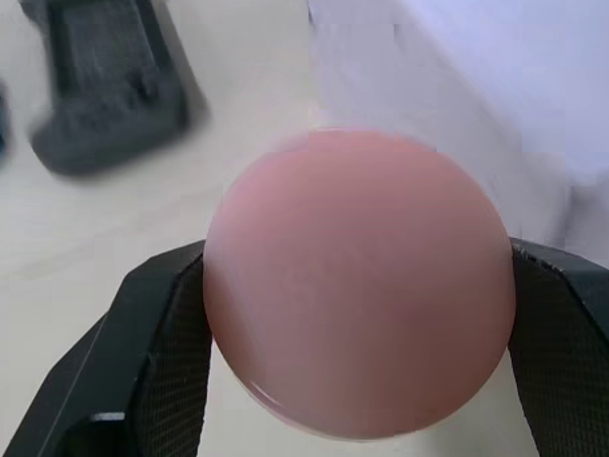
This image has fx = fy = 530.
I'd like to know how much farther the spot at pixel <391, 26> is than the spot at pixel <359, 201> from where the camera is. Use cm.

10.8 cm

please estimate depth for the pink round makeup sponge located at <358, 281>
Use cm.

7.8 cm

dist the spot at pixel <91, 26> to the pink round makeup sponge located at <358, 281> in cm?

37.9 cm

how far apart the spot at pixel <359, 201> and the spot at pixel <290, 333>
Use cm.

2.3 cm

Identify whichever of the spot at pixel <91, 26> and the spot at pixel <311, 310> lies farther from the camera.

The spot at pixel <91, 26>

